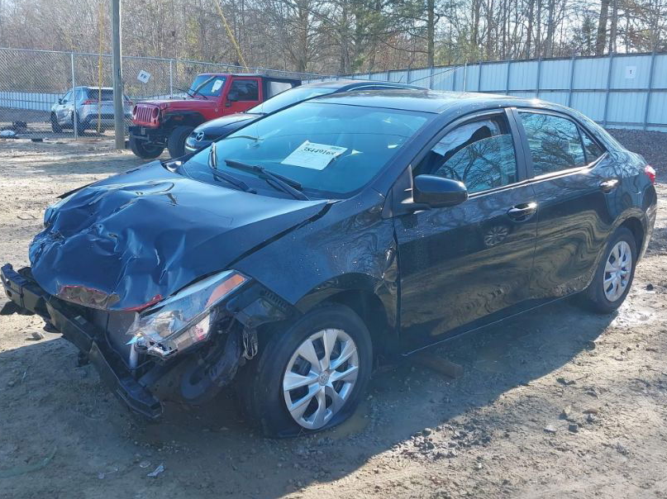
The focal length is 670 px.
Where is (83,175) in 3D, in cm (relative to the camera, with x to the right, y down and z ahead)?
(-455, -135, 1210)

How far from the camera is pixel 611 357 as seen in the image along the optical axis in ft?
15.8

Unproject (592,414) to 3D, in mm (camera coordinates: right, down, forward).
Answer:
(1508, 960, 3976)

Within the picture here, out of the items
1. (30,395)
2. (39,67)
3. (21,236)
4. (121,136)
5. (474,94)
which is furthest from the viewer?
(39,67)

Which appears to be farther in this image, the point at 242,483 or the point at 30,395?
the point at 30,395

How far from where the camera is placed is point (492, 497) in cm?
313

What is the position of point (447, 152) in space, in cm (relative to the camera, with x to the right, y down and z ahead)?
(70, -59, 409)

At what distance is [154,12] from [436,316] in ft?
136

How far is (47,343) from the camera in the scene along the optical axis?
14.7 feet

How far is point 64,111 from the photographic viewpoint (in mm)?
20564

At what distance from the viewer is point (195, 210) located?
3497 mm

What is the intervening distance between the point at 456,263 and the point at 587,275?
166cm

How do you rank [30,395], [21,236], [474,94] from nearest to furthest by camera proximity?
[30,395] < [474,94] < [21,236]

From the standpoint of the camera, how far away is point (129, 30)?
135 feet

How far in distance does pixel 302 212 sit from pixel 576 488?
188 centimetres

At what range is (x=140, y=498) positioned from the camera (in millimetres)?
2953

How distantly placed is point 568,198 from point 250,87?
11.6 metres

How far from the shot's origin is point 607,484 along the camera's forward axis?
3.30m

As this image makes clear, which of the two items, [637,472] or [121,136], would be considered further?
[121,136]

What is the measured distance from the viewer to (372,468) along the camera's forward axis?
3.31m

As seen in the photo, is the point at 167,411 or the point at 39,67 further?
the point at 39,67

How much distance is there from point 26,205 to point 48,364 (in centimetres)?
559

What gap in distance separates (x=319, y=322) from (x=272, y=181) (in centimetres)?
102
